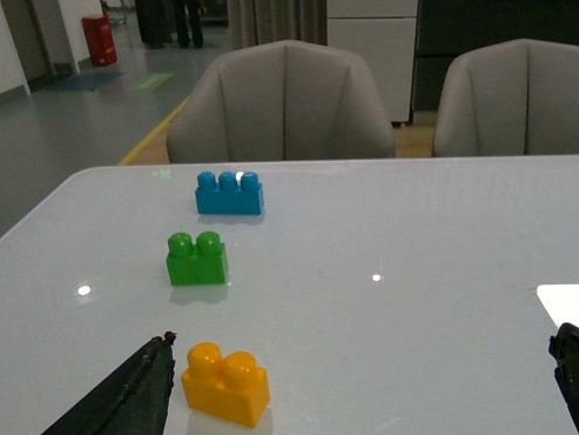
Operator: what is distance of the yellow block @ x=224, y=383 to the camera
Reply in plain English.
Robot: It's about 36.7 cm away.
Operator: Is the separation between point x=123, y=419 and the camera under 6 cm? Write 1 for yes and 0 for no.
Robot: 0
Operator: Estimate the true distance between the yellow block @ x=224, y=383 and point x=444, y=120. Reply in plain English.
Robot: Around 78.0 cm.
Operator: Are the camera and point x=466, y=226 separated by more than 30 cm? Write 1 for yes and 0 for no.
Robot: 1
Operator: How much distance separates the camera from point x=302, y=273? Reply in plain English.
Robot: Point x=302, y=273 sits about 56.5 cm away.
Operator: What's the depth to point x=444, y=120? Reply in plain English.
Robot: 96.6 cm from the camera.
